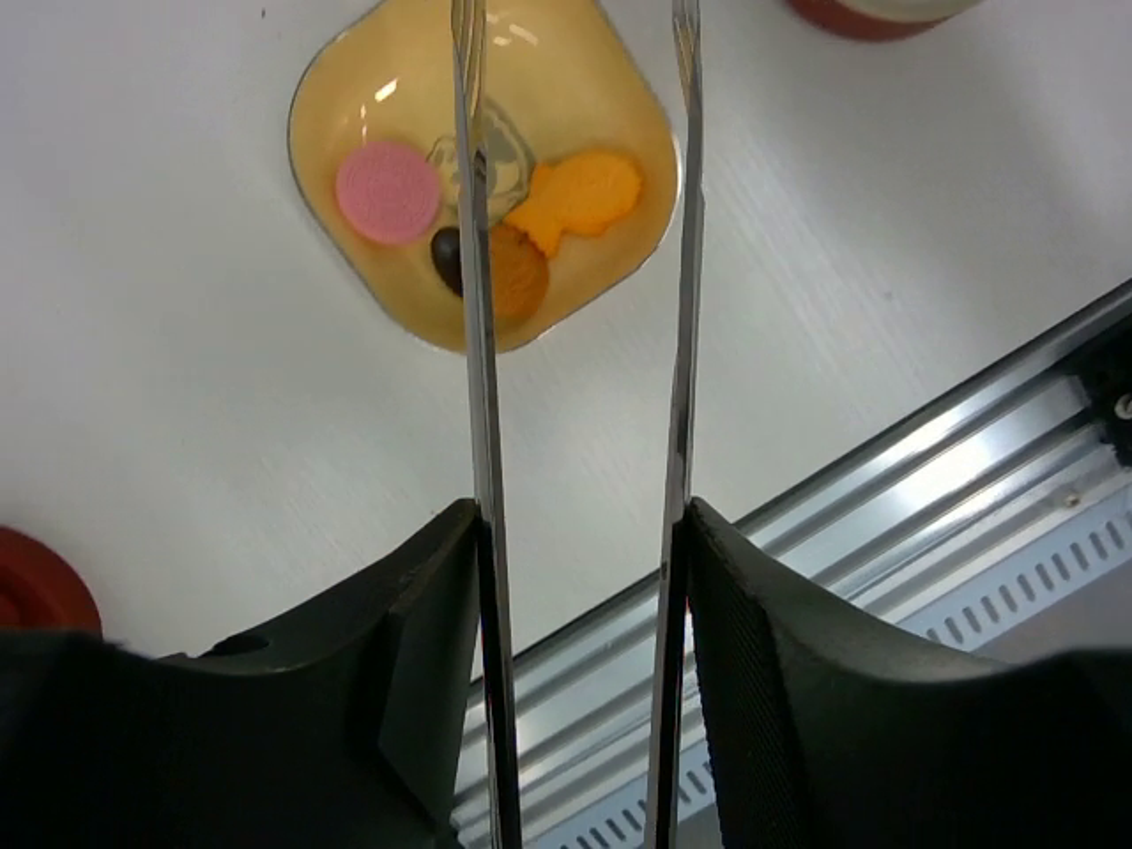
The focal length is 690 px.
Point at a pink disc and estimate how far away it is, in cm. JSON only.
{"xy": [388, 191], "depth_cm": 30.1}
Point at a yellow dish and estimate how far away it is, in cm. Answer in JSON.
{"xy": [575, 78], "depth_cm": 30.0}
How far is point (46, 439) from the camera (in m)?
0.340
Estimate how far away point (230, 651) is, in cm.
7.0
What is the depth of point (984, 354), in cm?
34.0
